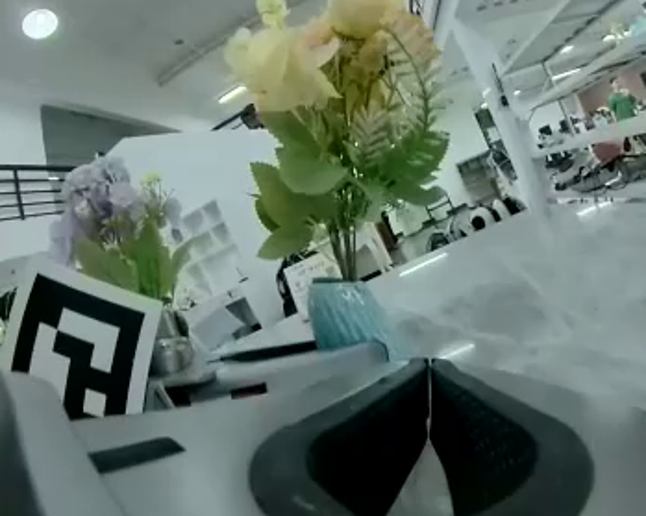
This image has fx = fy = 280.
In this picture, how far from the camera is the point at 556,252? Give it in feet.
~0.9 ft
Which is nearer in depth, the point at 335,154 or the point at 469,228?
the point at 335,154
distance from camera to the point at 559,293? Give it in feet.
~0.7 ft
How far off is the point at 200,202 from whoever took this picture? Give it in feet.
~12.9 ft
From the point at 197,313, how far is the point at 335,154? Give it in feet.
~5.7 ft
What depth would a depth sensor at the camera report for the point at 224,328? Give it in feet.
~5.7 ft
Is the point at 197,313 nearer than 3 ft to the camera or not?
nope
